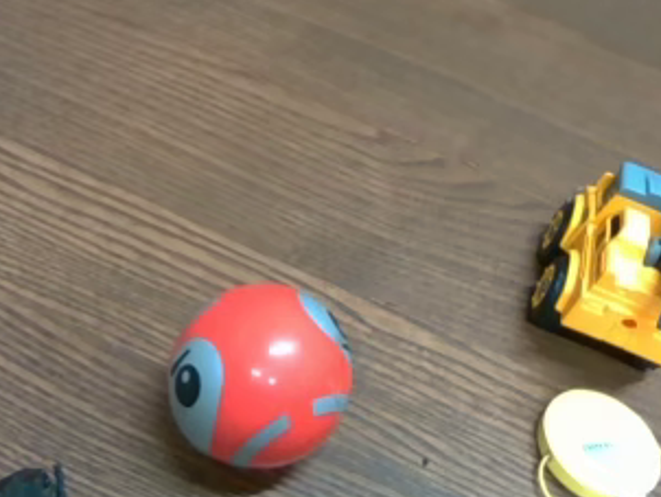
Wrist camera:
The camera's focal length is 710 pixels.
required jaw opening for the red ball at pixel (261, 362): 5.5 centimetres
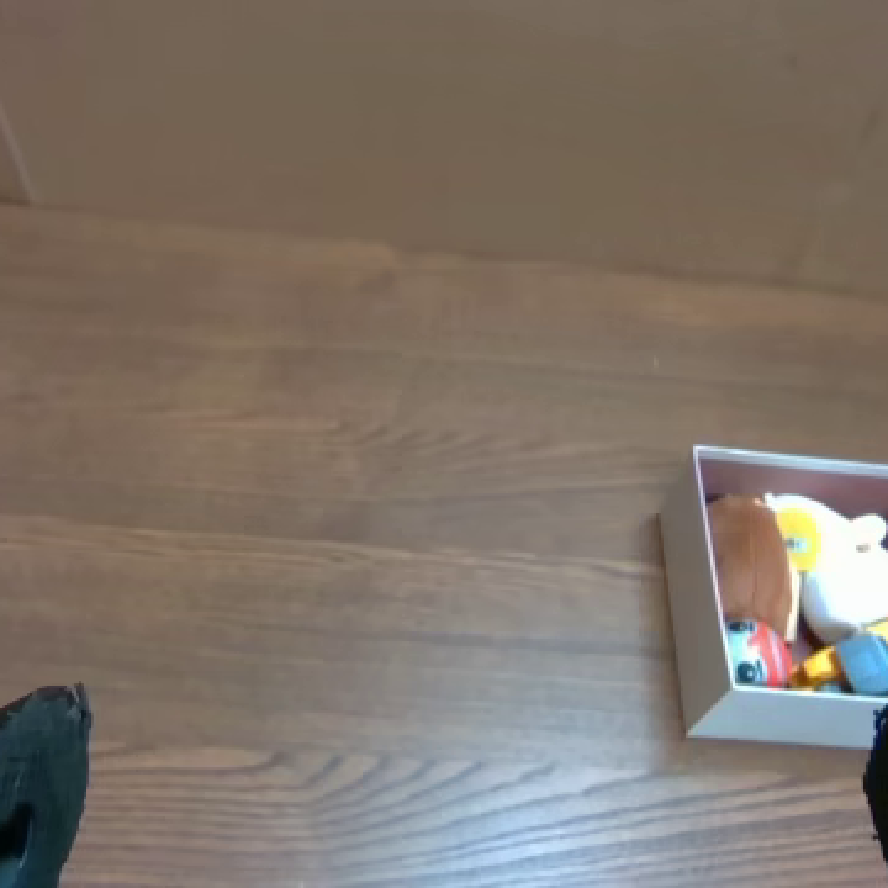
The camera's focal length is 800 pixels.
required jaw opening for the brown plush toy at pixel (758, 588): 5.2 centimetres
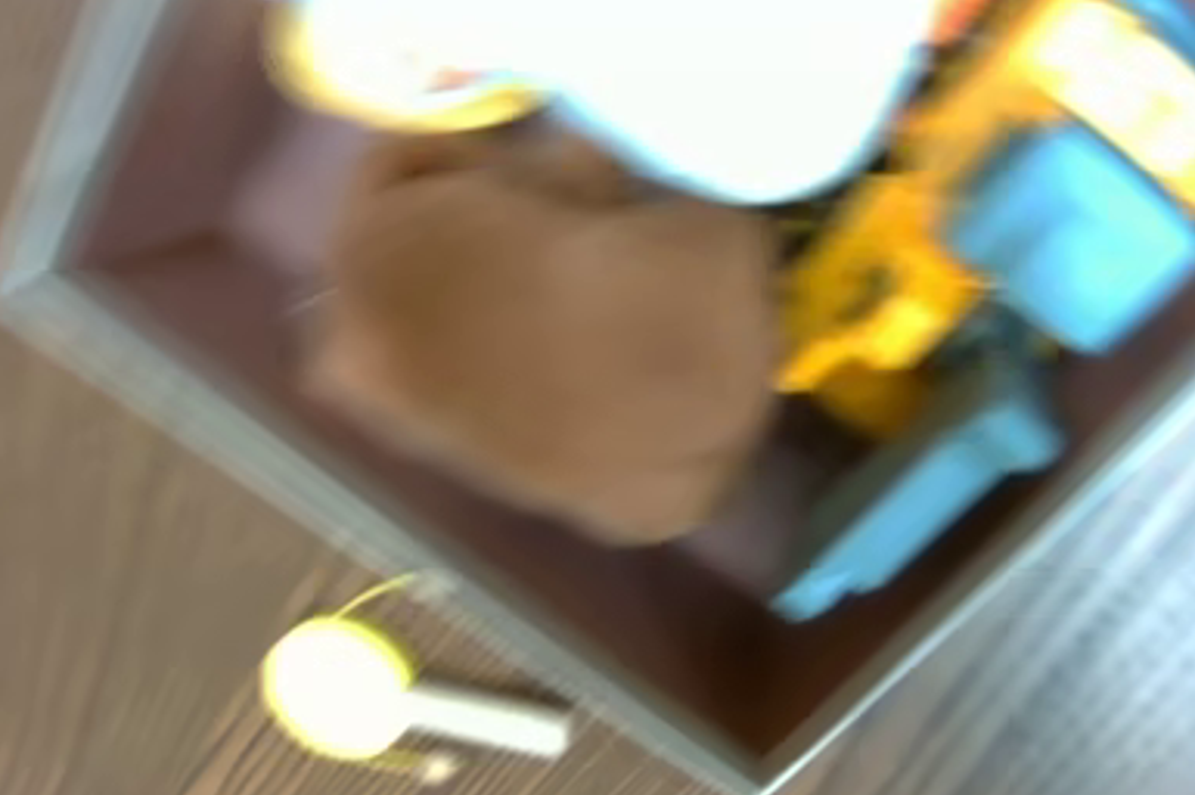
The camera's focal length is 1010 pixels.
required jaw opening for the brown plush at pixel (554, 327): 9.6 centimetres
